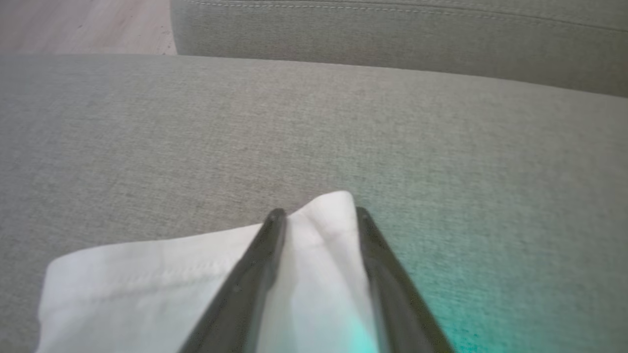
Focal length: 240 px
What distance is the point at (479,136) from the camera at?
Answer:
103 millimetres.
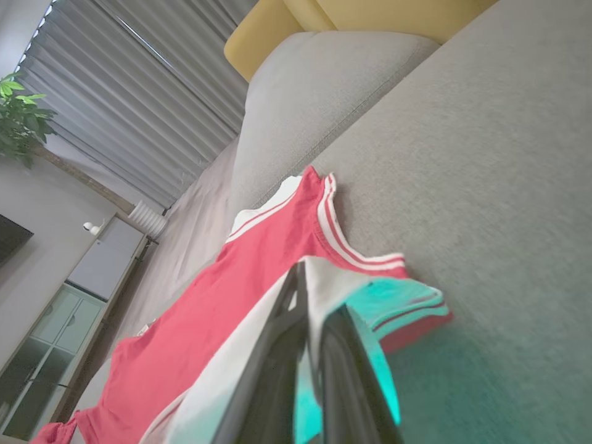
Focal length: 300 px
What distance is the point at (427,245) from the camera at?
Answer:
188 millimetres.
